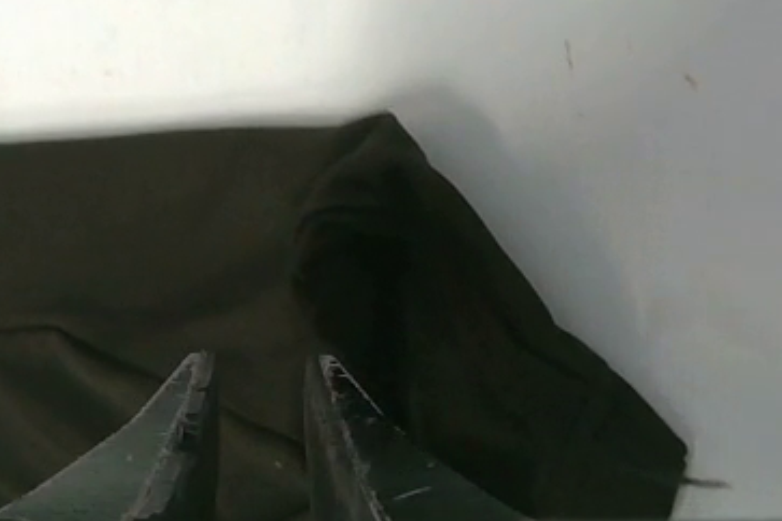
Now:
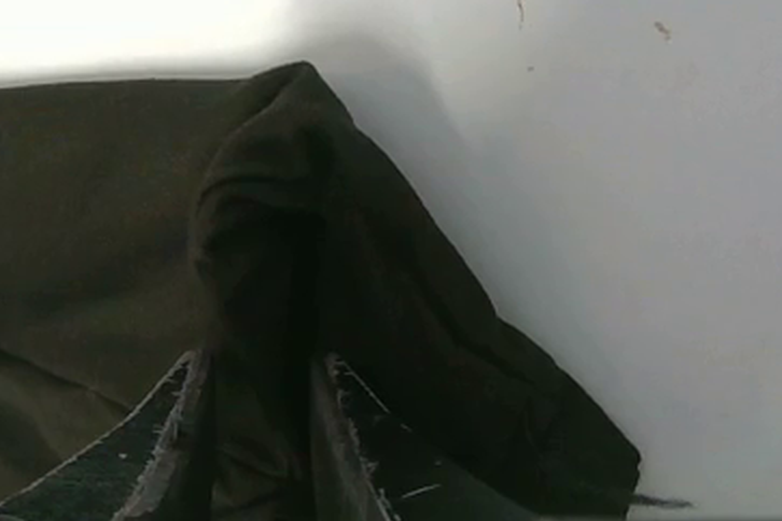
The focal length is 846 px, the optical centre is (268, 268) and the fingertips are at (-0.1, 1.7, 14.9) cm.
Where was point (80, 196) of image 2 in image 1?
[193, 225]
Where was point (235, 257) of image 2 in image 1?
[327, 276]
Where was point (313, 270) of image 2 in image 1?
[395, 283]
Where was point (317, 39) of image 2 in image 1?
[396, 89]
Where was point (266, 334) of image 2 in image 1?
[354, 338]
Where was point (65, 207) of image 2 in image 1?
[179, 235]
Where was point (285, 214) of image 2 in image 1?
[370, 239]
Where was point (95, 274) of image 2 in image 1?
[205, 291]
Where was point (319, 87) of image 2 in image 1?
[399, 133]
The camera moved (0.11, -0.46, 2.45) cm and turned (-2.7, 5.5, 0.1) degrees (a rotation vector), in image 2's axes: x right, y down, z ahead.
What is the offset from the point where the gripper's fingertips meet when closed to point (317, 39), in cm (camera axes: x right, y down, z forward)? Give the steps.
Same point in image 1: (396, 89)
Lens distortion: small
Corrected for the turn = (396, 89) rotated by (2.7, -5.5, -0.1) degrees = (314, 49)
Shift in y = 49 - 39 = 10 px
Pixels from centre = 49 - 268 = -219 px
Depth = (focal length · move down - pixels from centre · move ahead) / shift = (846 · (-0.46) - (-219) · 2.45) / 10 = (-389.16 - (-536.55)) / 10 = 147.39 / 10 = 14.7 cm
Right of the camera = (x - centre x) · depth / focal length = (317 - 268) · 14.7 / 846 = 0.9 cm
Down from the camera = (y - centre y) · depth / focal length = (39 - 268) · 14.7 / 846 = -4.0 cm
Offset = (right, down, depth) - fingertips = (0.9, -4.0, 14.7) - (-0.1, 1.7, 14.9) = (1.0, -5.7, -0.2) cm
Would the fingertips close on that exact spot? no
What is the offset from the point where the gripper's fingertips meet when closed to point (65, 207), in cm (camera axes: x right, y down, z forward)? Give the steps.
Same point in image 1: (179, 235)
Lens distortion: small
Corrected for the turn = (179, 235) rotated by (2.7, -5.5, -0.1) degrees = (95, 194)
Shift in x = 95 - 65 = 30 px
Pixels from centre = 95 - 268 = -173 px
Depth = (focal length · move right - pixels from centre · move ahead) / shift = (846 · 0.11 - (-173) · 2.45) / 30 = (93.06 - (-423.85)) / 30 = 516.91 / 30 = 17.2 cm
Right of the camera = (x - centre x) · depth / focal length = (65 - 268) · 17.2 / 846 = -4.1 cm
Down from the camera = (y - centre y) · depth / focal length = (207 - 268) · 17.2 / 846 = -1.2 cm
Offset = (right, down, depth) - fingertips = (-4.1, -1.2, 17.2) - (-0.1, 1.7, 14.9) = (-4.0, -2.9, 2.3) cm
Would the fingertips close on that exact spot? no
